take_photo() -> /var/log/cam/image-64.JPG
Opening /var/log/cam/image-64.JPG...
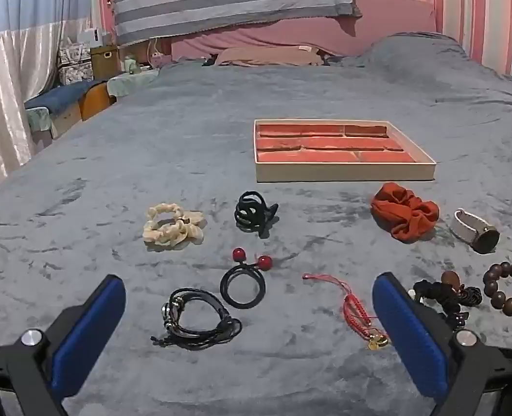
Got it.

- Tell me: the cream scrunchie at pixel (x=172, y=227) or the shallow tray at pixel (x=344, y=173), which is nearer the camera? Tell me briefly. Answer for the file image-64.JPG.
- The closer one is the cream scrunchie.
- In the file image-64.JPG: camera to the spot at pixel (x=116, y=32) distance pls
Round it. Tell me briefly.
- Depth: 184 cm.
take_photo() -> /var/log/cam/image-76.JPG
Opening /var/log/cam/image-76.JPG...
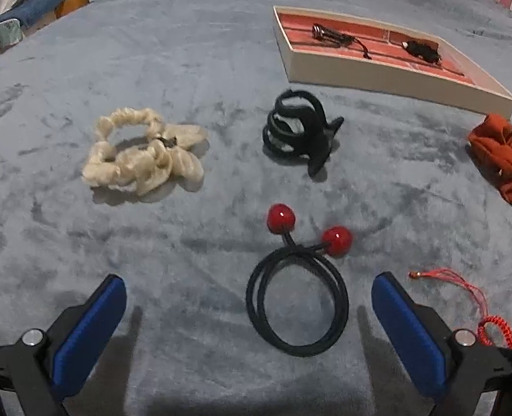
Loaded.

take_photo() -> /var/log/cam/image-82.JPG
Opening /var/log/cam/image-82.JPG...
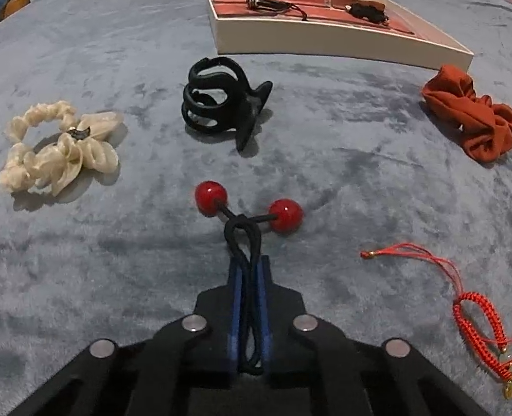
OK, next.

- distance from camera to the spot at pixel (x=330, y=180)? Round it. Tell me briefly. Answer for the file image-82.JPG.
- Around 16 cm.
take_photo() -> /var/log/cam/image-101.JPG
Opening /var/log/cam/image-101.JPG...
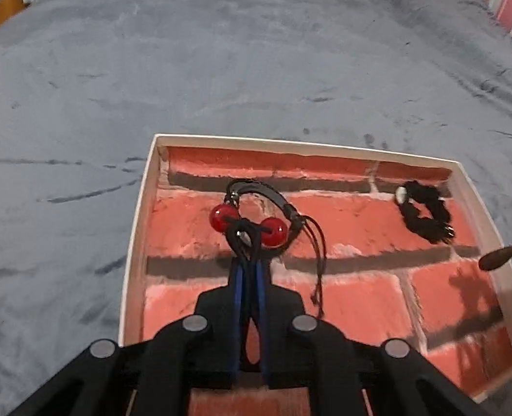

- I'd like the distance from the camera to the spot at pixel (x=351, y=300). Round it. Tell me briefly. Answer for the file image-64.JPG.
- I'd estimate 29 cm.
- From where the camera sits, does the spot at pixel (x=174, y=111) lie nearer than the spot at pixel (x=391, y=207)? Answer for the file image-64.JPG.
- no
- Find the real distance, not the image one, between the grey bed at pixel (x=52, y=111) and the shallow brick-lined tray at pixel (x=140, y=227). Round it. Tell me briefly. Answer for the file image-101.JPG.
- It comes to 22 cm.
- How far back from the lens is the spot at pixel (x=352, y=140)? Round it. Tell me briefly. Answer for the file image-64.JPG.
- 65 cm, roughly.
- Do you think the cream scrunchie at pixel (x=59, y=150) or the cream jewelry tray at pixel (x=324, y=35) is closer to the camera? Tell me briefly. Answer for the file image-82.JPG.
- That would be the cream scrunchie.
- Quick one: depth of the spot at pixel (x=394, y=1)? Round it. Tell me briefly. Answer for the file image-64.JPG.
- Approximately 165 cm.
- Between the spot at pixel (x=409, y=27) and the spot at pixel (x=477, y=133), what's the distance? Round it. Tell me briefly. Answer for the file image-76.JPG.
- Around 53 cm.
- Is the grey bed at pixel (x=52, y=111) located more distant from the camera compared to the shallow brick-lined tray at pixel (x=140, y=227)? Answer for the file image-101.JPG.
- yes
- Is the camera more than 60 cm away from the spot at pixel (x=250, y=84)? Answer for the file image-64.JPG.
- yes
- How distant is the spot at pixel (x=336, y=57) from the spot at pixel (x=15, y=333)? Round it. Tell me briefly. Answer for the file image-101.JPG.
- It comes to 57 cm.
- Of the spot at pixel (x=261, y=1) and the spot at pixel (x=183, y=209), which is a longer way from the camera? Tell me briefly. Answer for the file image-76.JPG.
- It would be the spot at pixel (x=261, y=1).
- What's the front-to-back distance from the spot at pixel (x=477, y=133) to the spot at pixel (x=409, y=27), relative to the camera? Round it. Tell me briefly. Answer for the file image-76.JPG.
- It's 35 cm deeper.
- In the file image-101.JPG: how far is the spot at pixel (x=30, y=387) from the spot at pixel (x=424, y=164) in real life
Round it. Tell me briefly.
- It comes to 41 cm.
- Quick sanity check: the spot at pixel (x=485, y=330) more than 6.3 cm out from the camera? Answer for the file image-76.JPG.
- yes
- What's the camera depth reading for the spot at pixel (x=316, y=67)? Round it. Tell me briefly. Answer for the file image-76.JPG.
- I'd estimate 27 cm.
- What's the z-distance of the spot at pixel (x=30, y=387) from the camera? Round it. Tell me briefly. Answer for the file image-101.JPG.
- That's 13 cm.
